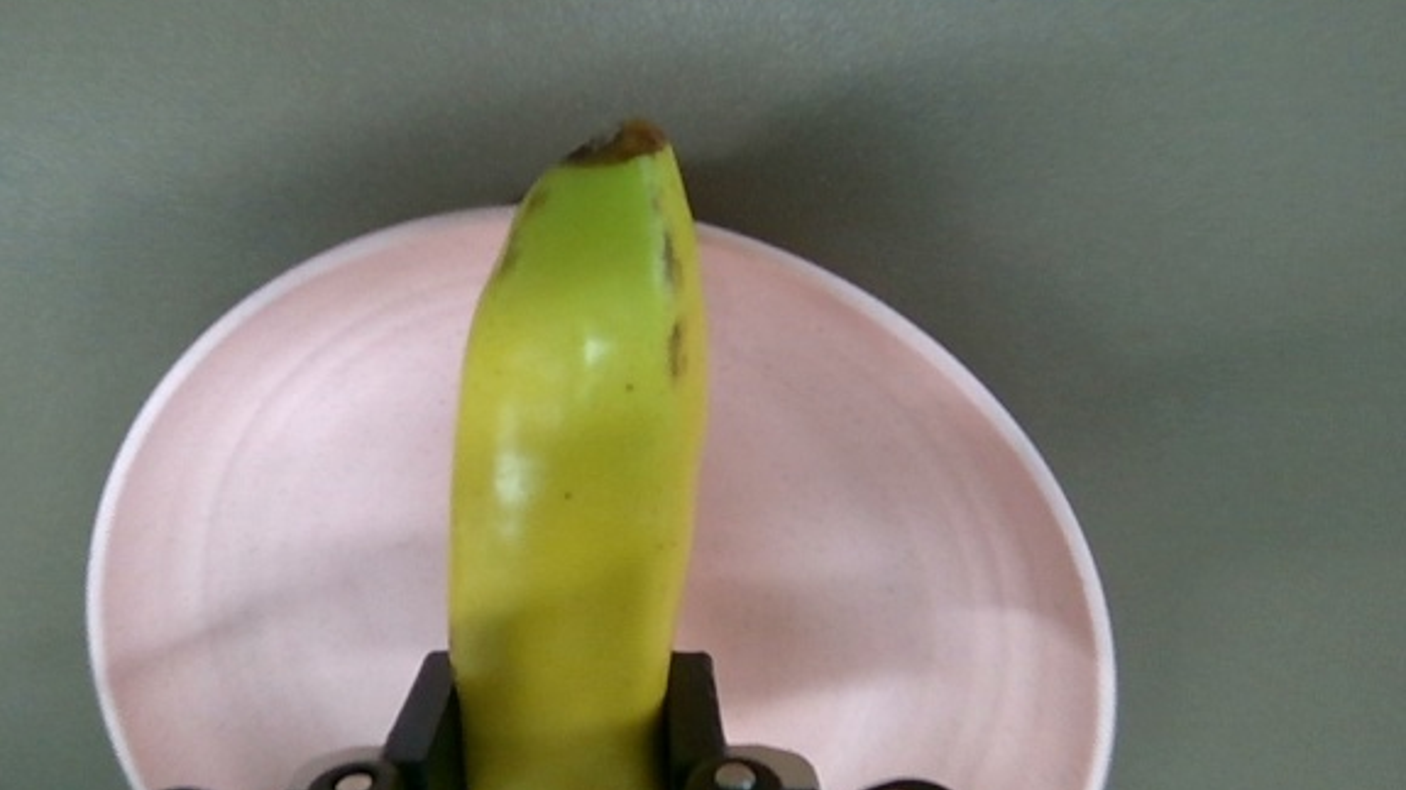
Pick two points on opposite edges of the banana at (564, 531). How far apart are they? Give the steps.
Actual span ~ 3.7 cm
Edges: (450, 521), (689, 542)
Span in the image = sqrt((689 - 450)**2 + (542 - 521)**2) = 240 px
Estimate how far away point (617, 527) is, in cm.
13.6
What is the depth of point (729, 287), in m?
0.168
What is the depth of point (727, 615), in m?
0.199
